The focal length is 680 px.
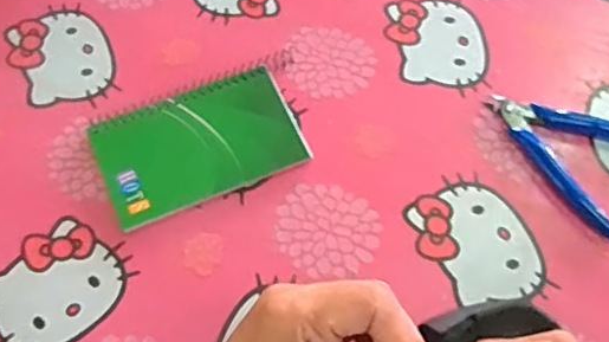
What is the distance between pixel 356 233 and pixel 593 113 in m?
0.20

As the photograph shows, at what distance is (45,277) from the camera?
41.5 cm

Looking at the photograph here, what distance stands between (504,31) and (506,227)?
15.9 cm

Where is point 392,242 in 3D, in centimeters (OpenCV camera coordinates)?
(5.6, 4.5, 43.5)

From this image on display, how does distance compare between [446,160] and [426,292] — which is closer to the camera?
[426,292]

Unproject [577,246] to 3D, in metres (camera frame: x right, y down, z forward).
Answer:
(0.173, 0.048, 0.436)

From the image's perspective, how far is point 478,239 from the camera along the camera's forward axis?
437mm

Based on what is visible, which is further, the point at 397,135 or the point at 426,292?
the point at 397,135

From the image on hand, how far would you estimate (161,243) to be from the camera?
42.6 centimetres

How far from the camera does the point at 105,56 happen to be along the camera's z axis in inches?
19.25

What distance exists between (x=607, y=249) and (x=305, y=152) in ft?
0.66

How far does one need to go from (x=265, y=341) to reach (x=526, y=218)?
241 millimetres

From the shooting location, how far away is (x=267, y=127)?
0.46 meters

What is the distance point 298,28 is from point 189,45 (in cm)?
8.2

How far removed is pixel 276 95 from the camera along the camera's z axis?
1.554 ft

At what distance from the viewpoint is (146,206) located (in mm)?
432

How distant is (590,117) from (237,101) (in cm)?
24.9

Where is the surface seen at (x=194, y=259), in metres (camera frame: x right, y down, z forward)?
(-0.069, 0.056, 0.423)

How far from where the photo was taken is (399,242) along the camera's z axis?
0.43 m

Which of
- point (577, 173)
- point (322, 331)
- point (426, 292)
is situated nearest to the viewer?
point (322, 331)

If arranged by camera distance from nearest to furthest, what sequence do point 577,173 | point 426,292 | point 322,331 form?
point 322,331
point 426,292
point 577,173

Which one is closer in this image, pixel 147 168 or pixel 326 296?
pixel 326 296

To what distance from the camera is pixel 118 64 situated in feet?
1.59
